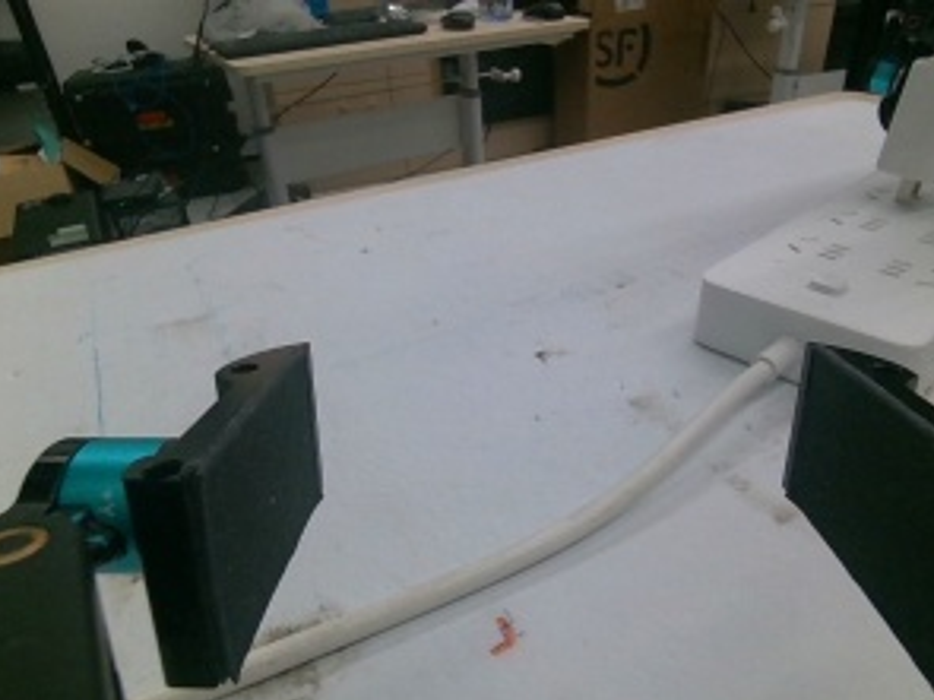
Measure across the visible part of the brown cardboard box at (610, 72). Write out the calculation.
Physical span ≈ 56.5 cm
Edges: (558, 72), (704, 72)
Span in pixels = 704 − 558 = 146 px
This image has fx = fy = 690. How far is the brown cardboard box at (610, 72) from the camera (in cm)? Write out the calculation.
Depth = focal length × physical span / span in pixels = 690 × 56.5 / 146 = 267.0 cm
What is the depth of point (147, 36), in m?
2.52
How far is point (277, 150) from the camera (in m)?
1.77
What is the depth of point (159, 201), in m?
1.55
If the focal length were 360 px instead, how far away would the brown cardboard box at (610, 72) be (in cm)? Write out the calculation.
Depth = focal length × physical span / span in pixels = 360 × 56.5 / 146 = 139.3 cm
